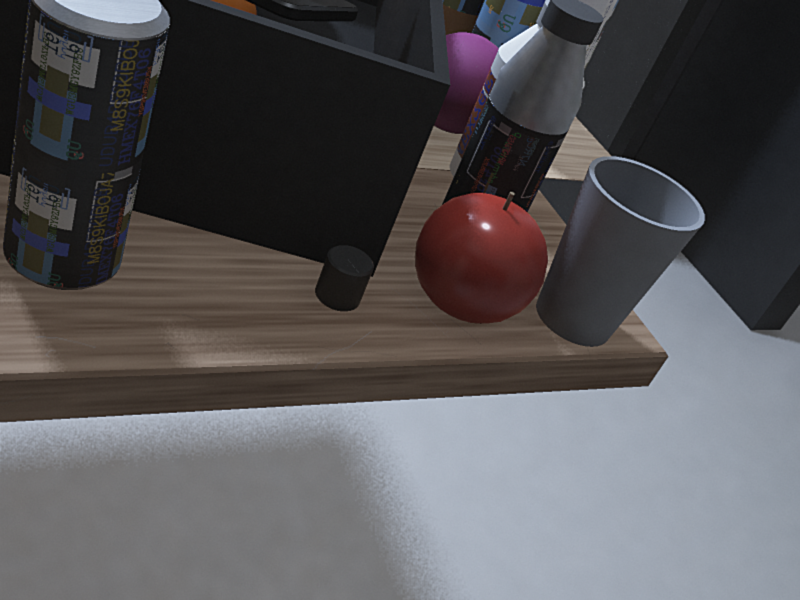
Operator: What's the camera's distance to the spot at pixel (63, 286) in m? Leave out the unit.
Robot: 0.43
Operator: What's the camera's distance to the spot at pixel (378, 205) in m? Leave out the unit.
Robot: 0.49
Operator: What's the camera's distance to the cylinder at (344, 278) in m? Leave out the unit.
Robot: 0.48
Operator: What's the camera's distance to the spot at pixel (47, 309) in m? Leave out the unit.
Robot: 0.42
Operator: What's the camera's distance to the bottle at (529, 108) in m? Leave out the unit.
Robot: 0.51
Operator: What's the camera's distance to the spot at pixel (140, 487) in m? Leave out the unit.
Robot: 1.33
Operator: What depth would a depth sensor at the camera report for the can at (80, 136) in m? Leave out the unit.
Robot: 0.38
